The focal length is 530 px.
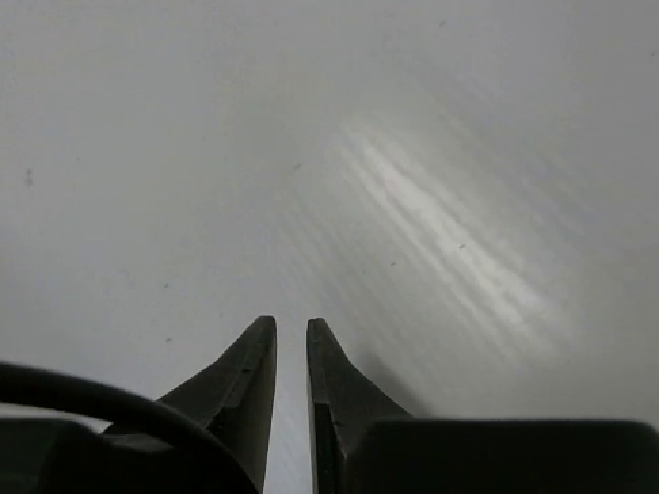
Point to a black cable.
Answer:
(68, 395)

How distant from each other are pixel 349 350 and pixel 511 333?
0.051 meters

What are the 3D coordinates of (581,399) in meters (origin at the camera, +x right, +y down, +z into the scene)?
(0.069, 0.042, 0.146)

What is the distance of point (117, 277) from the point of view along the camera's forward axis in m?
0.217

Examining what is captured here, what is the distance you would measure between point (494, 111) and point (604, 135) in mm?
33

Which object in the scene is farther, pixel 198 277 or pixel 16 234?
pixel 16 234

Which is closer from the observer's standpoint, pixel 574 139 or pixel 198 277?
pixel 574 139

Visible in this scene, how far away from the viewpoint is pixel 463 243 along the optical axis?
0.168 metres

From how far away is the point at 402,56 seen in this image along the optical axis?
0.191m

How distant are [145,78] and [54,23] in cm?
8.0

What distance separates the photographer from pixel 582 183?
0.521 ft

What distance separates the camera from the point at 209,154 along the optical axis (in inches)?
8.42

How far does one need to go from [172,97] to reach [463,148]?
0.418 ft

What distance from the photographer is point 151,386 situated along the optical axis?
19.8 cm

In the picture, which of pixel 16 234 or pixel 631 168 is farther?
pixel 16 234

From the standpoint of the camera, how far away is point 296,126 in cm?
20.1

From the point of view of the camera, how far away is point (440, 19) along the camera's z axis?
7.44 inches

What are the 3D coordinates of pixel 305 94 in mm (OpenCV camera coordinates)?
(-9, -58, 203)
